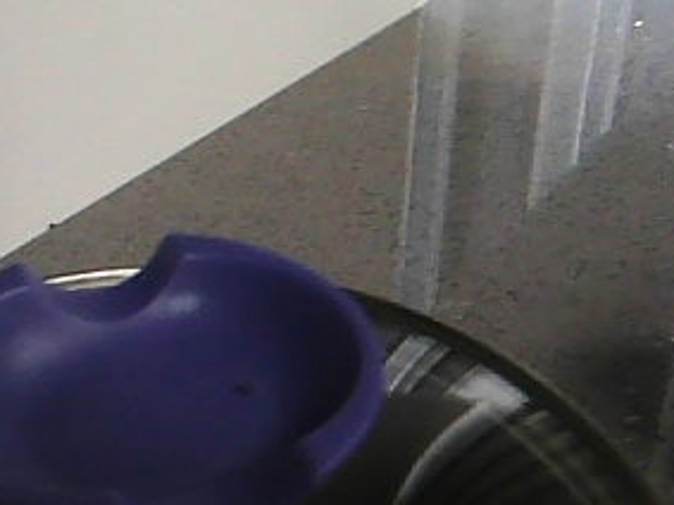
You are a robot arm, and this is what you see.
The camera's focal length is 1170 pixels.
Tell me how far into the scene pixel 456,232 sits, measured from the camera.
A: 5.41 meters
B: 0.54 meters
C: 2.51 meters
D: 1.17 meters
B
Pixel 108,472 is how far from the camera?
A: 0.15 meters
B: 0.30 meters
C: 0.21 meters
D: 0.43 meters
A
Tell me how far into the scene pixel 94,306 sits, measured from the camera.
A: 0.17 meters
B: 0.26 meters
A
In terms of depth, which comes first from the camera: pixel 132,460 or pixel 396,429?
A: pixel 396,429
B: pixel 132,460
B
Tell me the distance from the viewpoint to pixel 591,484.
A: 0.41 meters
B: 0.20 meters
B
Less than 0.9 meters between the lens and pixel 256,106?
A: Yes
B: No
A
